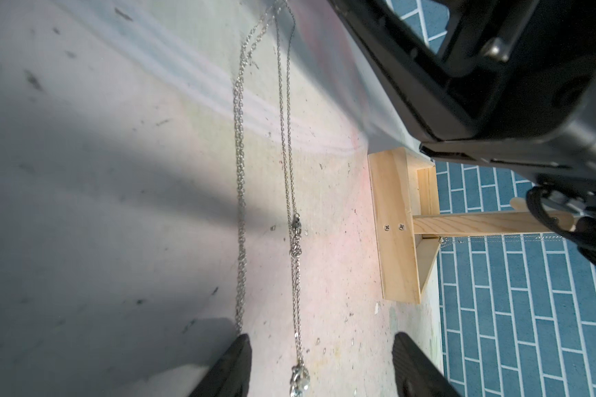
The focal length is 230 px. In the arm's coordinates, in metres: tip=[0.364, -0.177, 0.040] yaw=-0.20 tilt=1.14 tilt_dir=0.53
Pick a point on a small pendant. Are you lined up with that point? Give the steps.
Small pendant: at (300, 378)
Going straight down, the gripper lands at: (267, 324)
Error right in the picture ≈ 0.027 m
Error up in the picture ≈ -0.032 m
Picture right, in the arm's axes = (cos(yaw), sin(yaw)) = (cos(-0.20), sin(-0.20)) = (0.980, -0.199)
Picture up, in the arm's axes = (-sin(yaw), cos(yaw)) = (0.199, 0.980)
Move = error right × picture right + error up × picture up = 0.027 × (0.980, -0.199) + (-0.032) × (0.199, 0.980) = (0.020, -0.037) m
New position = tip + move = (0.364, -0.177) + (0.020, -0.037) = (0.384, -0.214) m
Distance to move = √(0.020² + (-0.037)²) = 0.042 m
Lined up (within 0.02 m)? 0.042 ≥ 0.02, so no
